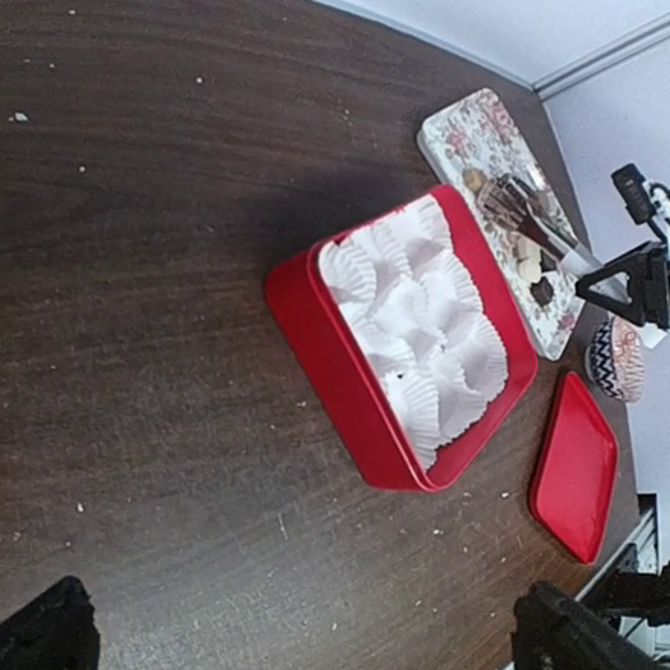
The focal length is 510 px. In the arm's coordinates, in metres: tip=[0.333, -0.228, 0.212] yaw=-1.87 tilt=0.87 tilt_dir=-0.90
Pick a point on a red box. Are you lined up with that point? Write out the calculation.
Red box: pixel (343, 379)
Spot straight below the gripper: (101, 525)
Gap right in the picture ~ 0.138 m
Gap up in the picture ~ 0.093 m
Picture right, in the arm's axes = (cos(yaw), sin(yaw)) = (cos(-1.87), sin(-1.87)) = (-0.295, -0.956)
Picture up, in the arm's axes = (-sin(yaw), cos(yaw)) = (0.956, -0.295)
Move = gap right * picture right + gap up * picture up = 0.138 * (-0.295, -0.956) + 0.093 * (0.956, -0.295) = (0.048, -0.159) m
New position = tip + move = (0.333, -0.228) + (0.048, -0.159) = (0.381, -0.387) m
Distance to move = sqrt(0.048**2 + (-0.159)**2) = 0.166 m
Lined up (within 0.02 m)? 0.166 >= 0.02, so no
